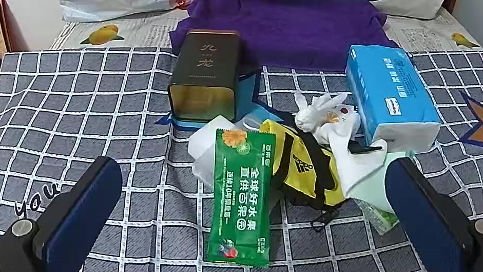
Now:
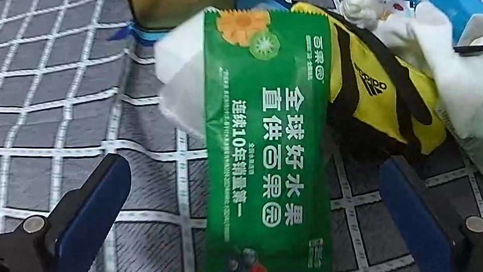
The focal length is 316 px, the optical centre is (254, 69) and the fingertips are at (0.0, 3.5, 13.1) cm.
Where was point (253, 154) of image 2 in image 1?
[234, 196]
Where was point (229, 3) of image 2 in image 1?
[231, 109]
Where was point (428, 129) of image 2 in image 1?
[333, 192]
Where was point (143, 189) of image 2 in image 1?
[179, 210]
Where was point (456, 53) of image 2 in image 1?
[350, 153]
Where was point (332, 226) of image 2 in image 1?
[274, 237]
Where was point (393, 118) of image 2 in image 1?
[312, 184]
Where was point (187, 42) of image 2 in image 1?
[207, 140]
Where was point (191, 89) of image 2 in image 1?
[208, 164]
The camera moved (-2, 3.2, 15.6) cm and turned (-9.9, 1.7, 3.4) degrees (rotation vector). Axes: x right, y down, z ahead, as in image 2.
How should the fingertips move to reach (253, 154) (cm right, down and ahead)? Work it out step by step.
In image 1: (234, 196)
Lens distortion: small
Without the rotation = (234, 196) rotated by (9.9, -1.7, -3.4) degrees = (231, 138)
Disparity in x = 231 - 253 = -22 px
Pixels from centre = 231 - 254 = -23 px
Depth = (focal length · move right - pixels from centre · move ahead) / disparity = (316 · (-2) - (-23) · 15.6) / (-22) = (-632 - (-358.8)) / (-22) = -273.2 / (-22) = 12.4 cm
Right of the camera = (x - centre x) · depth / focal length = (253 - 254) · 12.4 / 316 = 0.0 cm
Down from the camera = (y - centre y) · depth / focal length = (154 - 69) · 12.4 / 316 = 3.3 cm
Offset = (right, down, depth) - fingertips = (0.0, 3.3, 12.4) - (0.0, 3.5, 13.1) = (0.0, -0.2, -0.7) cm
Is that point where the fingertips would close? yes
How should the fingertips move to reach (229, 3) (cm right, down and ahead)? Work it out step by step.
In image 1: (231, 109)
Lens distortion: small
Without the rotation = (231, 109) rotated by (9.9, -1.7, -3.4) degrees = (223, 56)
Disparity in y = 56 - 3 = 53 px
Pixels from centre = 56 - 69 = -13 px
Depth = (focal length · move down - pixels from centre · move ahead) / disparity = (316 · 3.2 - (-13) · 15.6) / 53 = (1011.2 - (-202.8)) / 53 = 1214 / 53 = 22.9 cm
Right of the camera = (x - centre x) · depth / focal length = (229 - 254) · 22.9 / 316 = -1.8 cm
Down from the camera = (y - centre y) · depth / focal length = (3 - 69) · 22.9 / 316 = -4.8 cm
Offset = (right, down, depth) - fingertips = (-1.8, -4.8, 22.9) - (0.0, 3.5, 13.1) = (-1.8, -8.3, 9.8) cm
Is that point where the fingertips would close? no
